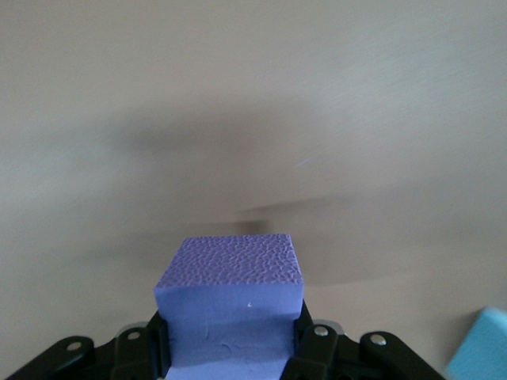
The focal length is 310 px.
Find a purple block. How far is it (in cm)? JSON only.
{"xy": [230, 290], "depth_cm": 12.0}
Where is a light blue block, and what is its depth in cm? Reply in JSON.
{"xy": [481, 355], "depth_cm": 21.4}
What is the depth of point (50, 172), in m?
0.216
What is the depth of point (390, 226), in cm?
21.1
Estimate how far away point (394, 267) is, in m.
0.218
